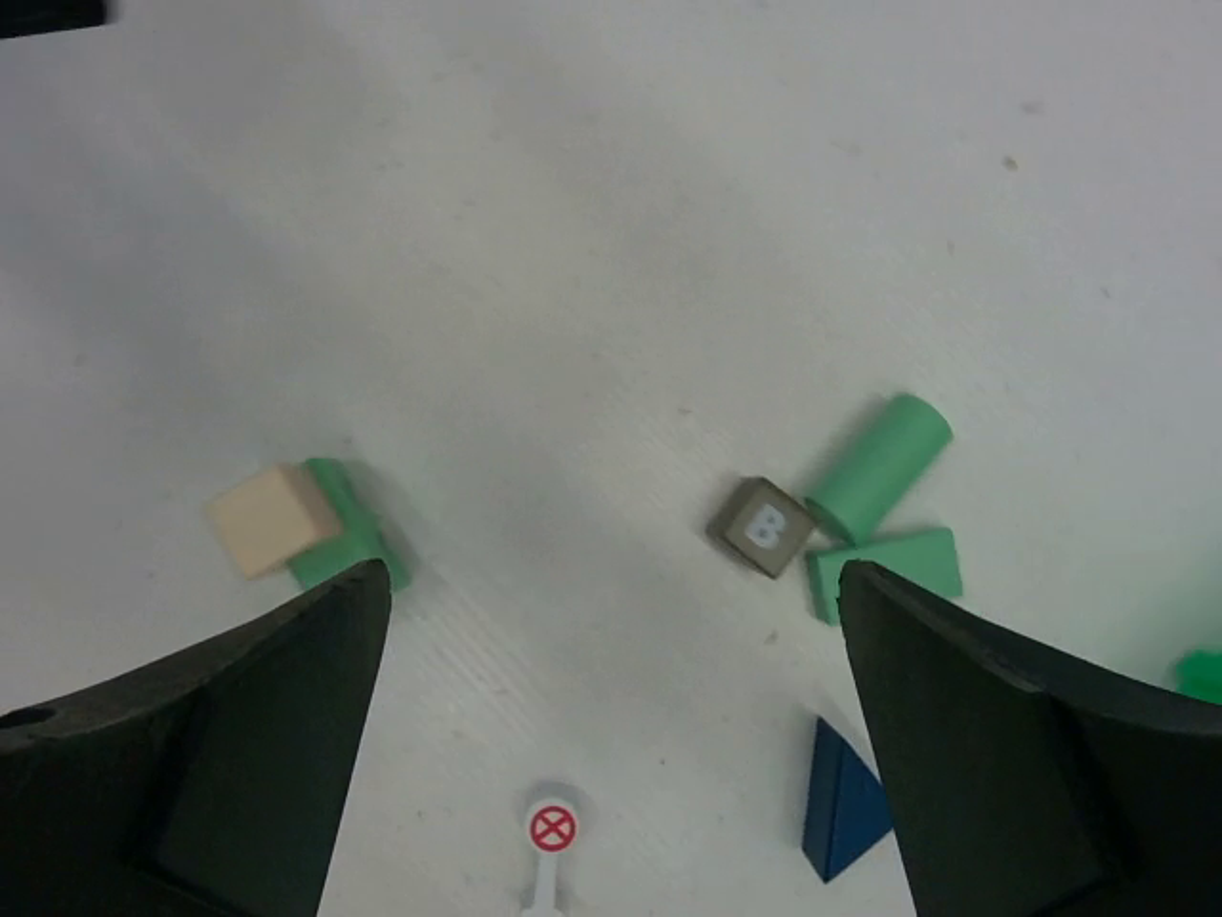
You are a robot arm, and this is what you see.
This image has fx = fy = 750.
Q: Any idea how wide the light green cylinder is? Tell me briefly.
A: Roughly 2.9 centimetres.
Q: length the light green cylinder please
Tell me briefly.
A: It's about 6.3 centimetres long.
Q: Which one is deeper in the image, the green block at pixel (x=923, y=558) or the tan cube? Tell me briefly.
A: It's the green block.
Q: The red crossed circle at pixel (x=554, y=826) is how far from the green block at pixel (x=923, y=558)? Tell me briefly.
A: 18.2 centimetres or so.
